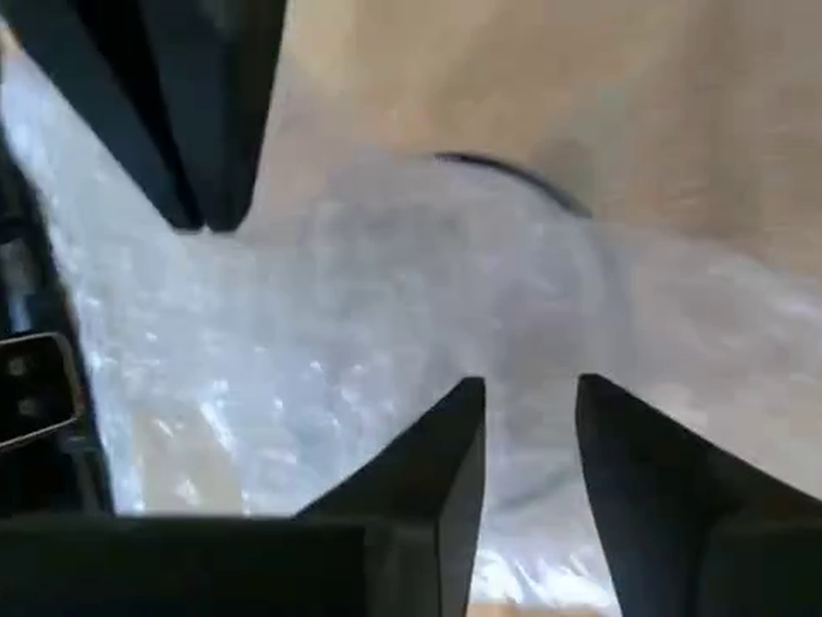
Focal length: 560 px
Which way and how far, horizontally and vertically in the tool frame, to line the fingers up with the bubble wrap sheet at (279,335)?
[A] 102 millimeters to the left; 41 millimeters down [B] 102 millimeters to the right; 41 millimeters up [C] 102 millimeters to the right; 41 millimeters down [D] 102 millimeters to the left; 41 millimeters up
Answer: [A] 102 millimeters to the left; 41 millimeters down
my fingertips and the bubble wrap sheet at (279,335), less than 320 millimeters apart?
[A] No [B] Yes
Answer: [B] Yes
